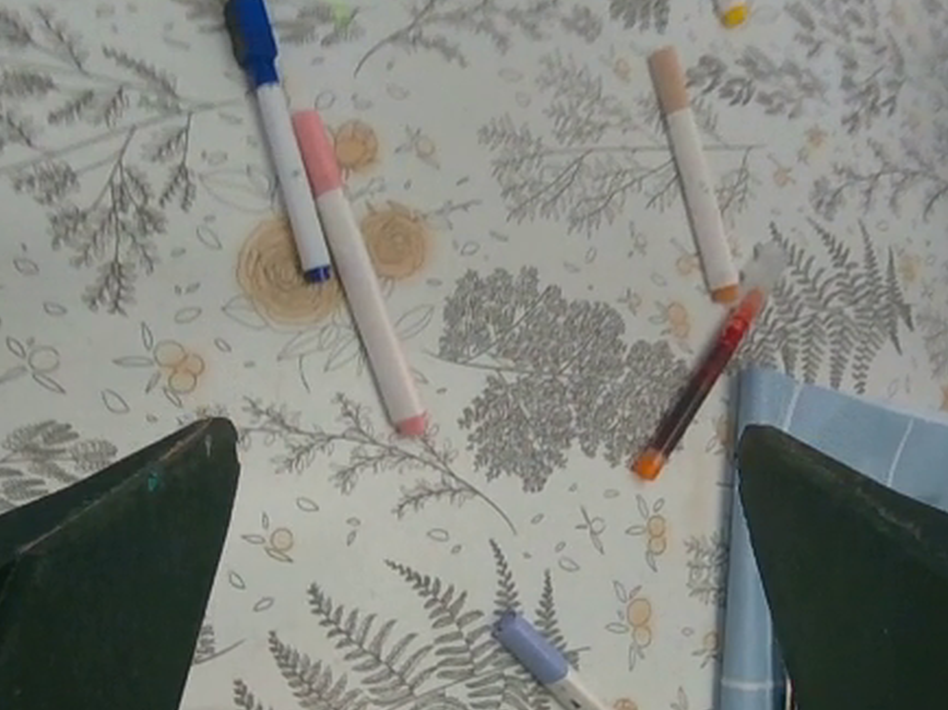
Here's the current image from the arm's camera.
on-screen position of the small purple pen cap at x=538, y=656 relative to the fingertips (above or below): Below.
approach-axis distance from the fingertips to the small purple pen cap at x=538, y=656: 3.1 centimeters.
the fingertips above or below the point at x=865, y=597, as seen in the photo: Above.
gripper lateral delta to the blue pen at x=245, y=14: Left by 8.6 centimeters.
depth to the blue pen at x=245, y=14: 29.5 centimeters.
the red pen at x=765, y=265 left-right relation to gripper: Right.
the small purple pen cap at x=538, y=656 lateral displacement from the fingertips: Right by 1.8 centimeters.
